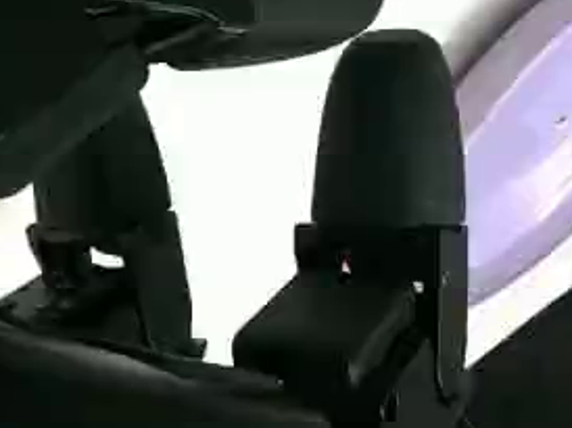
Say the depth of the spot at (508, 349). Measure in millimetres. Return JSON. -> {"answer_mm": 925}
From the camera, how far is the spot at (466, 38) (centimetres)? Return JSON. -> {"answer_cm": 26.9}
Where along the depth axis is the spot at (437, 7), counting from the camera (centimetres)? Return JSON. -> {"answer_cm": 24.6}
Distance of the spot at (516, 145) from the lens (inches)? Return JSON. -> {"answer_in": 14.1}
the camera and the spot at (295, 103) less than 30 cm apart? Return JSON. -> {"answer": true}
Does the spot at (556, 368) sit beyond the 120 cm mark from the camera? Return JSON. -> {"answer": false}
